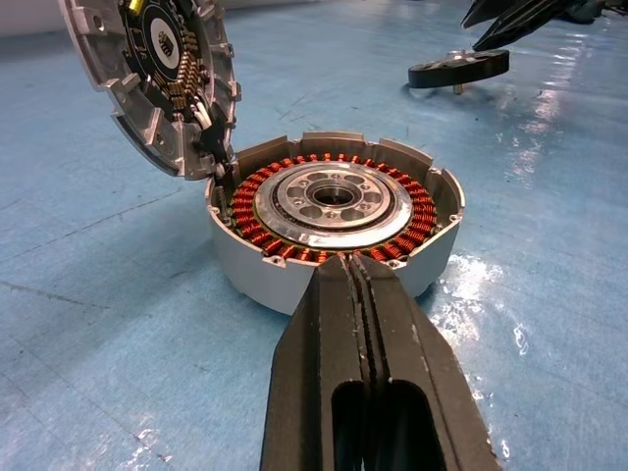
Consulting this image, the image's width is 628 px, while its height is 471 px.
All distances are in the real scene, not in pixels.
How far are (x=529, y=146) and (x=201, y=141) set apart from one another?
224mm

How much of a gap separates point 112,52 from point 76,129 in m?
0.204

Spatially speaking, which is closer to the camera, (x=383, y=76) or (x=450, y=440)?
(x=450, y=440)

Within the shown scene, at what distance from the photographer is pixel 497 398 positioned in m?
0.114

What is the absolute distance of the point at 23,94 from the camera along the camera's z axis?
0.328 metres

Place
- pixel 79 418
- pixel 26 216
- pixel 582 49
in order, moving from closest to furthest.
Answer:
pixel 79 418 → pixel 26 216 → pixel 582 49

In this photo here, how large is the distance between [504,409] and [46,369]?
13.8 centimetres

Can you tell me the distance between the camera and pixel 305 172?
16.5cm

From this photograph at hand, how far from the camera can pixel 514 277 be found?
0.156m

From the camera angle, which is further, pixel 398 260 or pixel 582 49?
pixel 582 49

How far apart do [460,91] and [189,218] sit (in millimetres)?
278

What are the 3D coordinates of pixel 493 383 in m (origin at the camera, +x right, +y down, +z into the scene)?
(0.055, 0.044, 0.118)

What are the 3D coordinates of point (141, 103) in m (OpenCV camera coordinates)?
(-0.050, -0.040, 0.111)

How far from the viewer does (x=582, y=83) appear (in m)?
0.387

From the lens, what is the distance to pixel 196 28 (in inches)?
5.94

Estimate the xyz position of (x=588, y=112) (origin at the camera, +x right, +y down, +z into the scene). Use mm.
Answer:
(229, -107, 320)

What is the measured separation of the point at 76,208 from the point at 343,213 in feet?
0.445

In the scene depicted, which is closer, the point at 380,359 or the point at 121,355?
the point at 380,359

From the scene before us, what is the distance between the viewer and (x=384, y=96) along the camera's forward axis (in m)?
0.336

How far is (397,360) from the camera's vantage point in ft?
0.206

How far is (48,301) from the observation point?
14.0cm

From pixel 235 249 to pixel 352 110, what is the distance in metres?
0.219

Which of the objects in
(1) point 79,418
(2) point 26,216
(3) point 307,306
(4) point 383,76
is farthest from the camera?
(4) point 383,76
